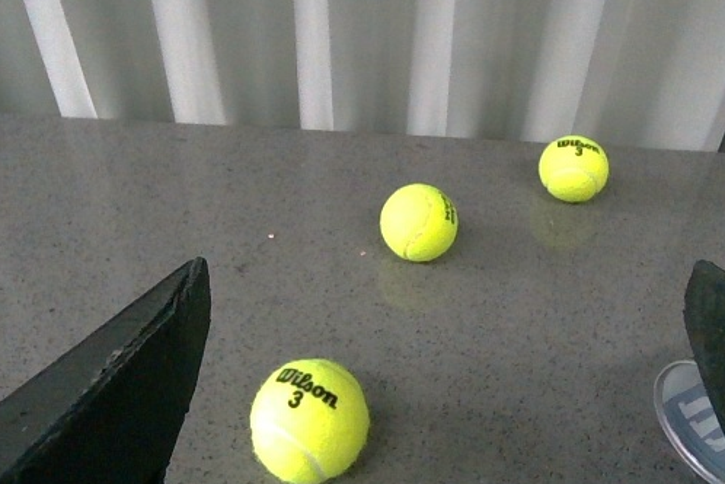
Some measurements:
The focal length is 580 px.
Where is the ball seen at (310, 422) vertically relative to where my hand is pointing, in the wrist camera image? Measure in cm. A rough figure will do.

20 cm down

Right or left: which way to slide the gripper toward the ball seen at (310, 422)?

Left

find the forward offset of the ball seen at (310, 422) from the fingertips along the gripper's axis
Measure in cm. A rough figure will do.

12 cm

